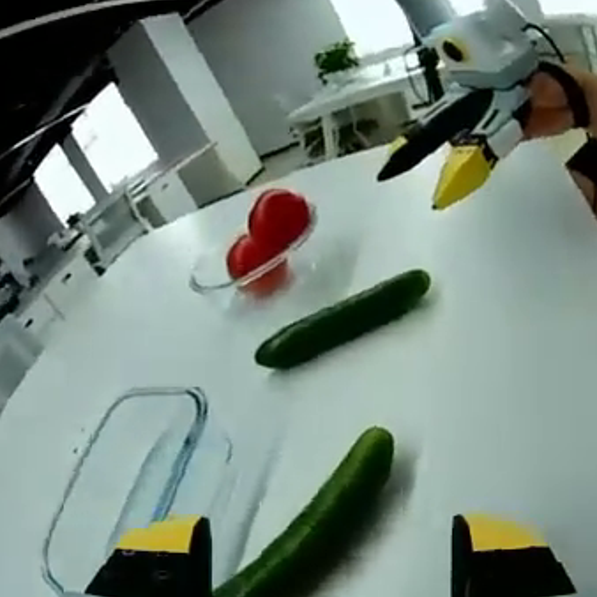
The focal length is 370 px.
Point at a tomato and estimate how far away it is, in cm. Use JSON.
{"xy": [276, 223], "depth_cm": 36.4}
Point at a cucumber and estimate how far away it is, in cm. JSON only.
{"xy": [292, 564], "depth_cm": 17.0}
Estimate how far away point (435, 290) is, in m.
0.320
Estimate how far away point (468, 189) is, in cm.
24.8
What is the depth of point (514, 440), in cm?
19.7
